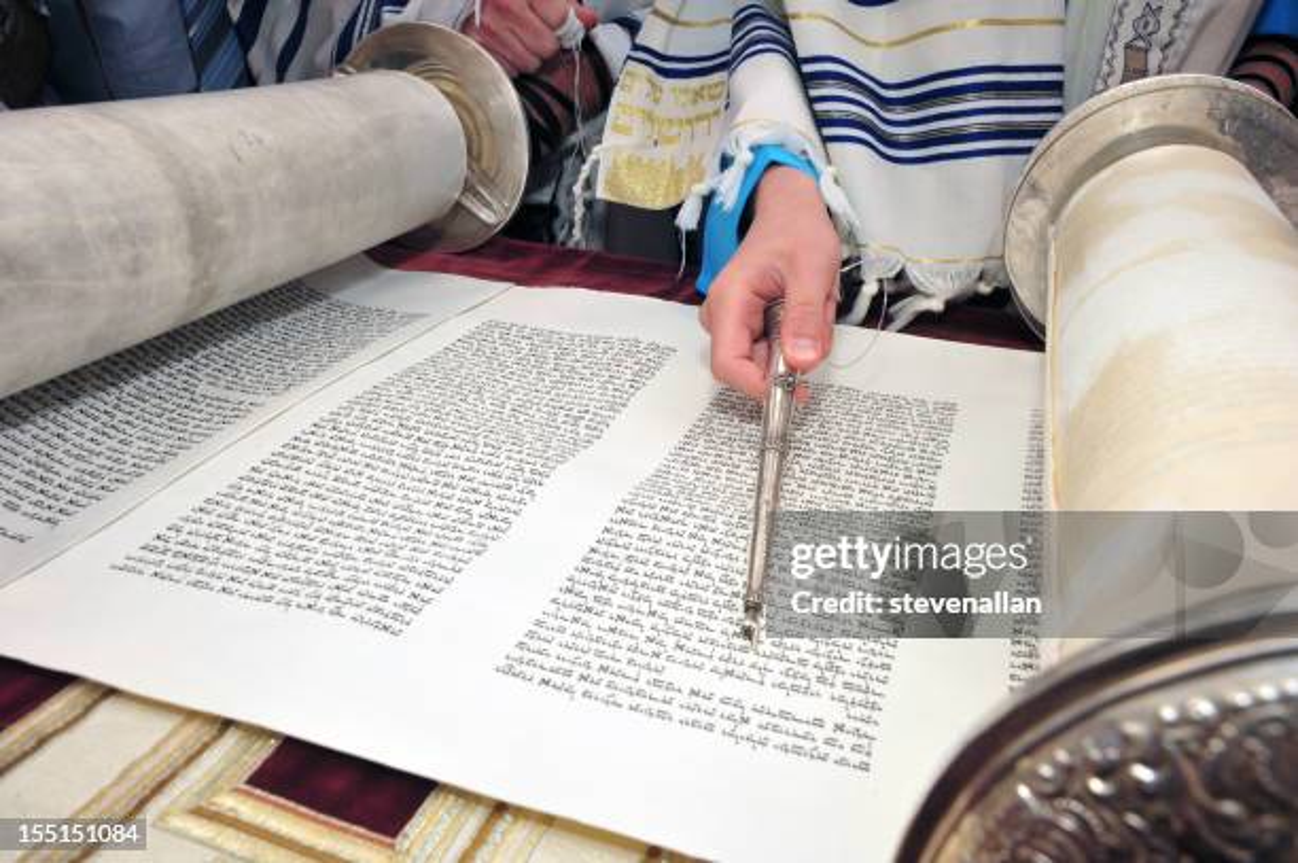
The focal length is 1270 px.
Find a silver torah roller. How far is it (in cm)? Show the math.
Position in the image: (476, 117)
Edge pixels: (421, 24), (499, 230)
Span in the image = √((499 − 421)² + (230 − 24)²) = 220 px
True span ≈ 21.0 cm
Depth = focal length × true span / span in the image = 1270 × 21.0 / 220 = 121.2 cm
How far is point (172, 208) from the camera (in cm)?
88.0
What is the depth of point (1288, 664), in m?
0.472
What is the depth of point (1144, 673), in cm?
47.7
